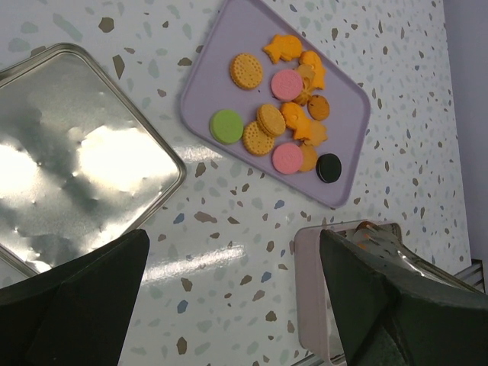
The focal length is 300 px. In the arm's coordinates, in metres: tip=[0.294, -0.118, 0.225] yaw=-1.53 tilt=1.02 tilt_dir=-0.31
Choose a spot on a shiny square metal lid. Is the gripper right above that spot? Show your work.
Shiny square metal lid: pixel (77, 161)
Going straight down, the gripper lands at: (146, 220)
Gap right in the image ≈ -0.070 m
Gap up in the image ≈ 0.061 m
Image right, in the arm's axes = (cos(yaw), sin(yaw)) = (cos(-1.53), sin(-1.53)) = (0.041, -0.999)
Image up, in the arm's axes = (-sin(yaw), cos(yaw)) = (0.999, 0.041)
Move = gap right × image right + gap up × image up = -0.070 × (0.041, -0.999) + 0.061 × (0.999, 0.041) = (0.058, 0.072) m
New position = tip + move = (0.294, -0.118) + (0.058, 0.072) = (0.352, -0.046) m
Length of the move = √(0.058² + 0.072²) = 0.092 m
Lined up (within 0.02 m)? 0.092 ≥ 0.02, so no
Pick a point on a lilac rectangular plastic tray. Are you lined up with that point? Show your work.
Lilac rectangular plastic tray: pixel (346, 130)
Going straight down, the gripper lands at: (146, 220)
Gap right in the image ≈ 0.323 m
Gap up in the image ≈ 0.148 m
Image right, in the arm's axes = (cos(yaw), sin(yaw)) = (cos(-1.53), sin(-1.53)) = (0.041, -0.999)
Image up, in the arm's axes = (-sin(yaw), cos(yaw)) = (0.999, 0.041)
Move = gap right × image right + gap up × image up = 0.323 × (0.041, -0.999) + 0.148 × (0.999, 0.041) = (0.161, -0.317) m
New position = tip + move = (0.294, -0.118) + (0.161, -0.317) = (0.455, -0.435) m
Length of the move = √(0.161² + (-0.317)²) = 0.356 m
Lined up (within 0.02 m)? 0.356 ≥ 0.02, so no
